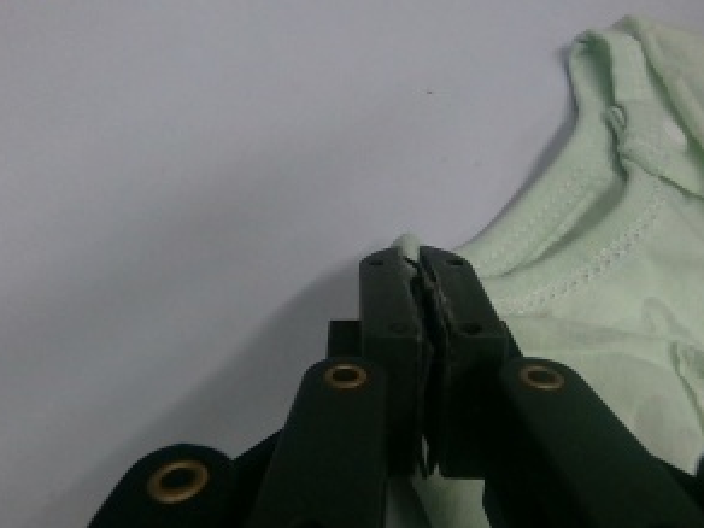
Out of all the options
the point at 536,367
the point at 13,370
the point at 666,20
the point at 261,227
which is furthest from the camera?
the point at 666,20

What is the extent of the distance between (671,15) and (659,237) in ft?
0.34

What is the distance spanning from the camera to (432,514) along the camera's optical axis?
0.267 ft

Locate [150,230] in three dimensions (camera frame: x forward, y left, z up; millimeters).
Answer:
(118, 45, 8)

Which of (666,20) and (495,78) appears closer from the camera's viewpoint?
(495,78)

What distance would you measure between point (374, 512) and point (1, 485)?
0.257 feet

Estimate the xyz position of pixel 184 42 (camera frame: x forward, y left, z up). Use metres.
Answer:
(0.148, 0.047, 0.062)

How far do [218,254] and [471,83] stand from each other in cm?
8.9

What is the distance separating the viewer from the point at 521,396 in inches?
2.50

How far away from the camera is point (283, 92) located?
0.14m

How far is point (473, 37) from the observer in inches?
6.34

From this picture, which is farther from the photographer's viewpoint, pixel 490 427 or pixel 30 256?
pixel 30 256

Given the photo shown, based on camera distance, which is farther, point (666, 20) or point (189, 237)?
point (666, 20)

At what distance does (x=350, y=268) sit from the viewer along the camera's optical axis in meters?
0.12

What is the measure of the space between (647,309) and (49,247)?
13.3 centimetres

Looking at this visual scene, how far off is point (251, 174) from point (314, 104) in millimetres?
29

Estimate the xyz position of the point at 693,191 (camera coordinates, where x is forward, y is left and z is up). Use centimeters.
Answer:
(13.1, -8.8, 1.9)

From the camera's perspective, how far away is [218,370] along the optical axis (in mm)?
105

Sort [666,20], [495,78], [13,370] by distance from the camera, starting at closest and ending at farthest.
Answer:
[13,370] → [495,78] → [666,20]

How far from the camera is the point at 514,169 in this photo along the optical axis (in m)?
0.14

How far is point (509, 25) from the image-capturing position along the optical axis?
0.17 meters

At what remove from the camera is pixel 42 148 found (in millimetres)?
126
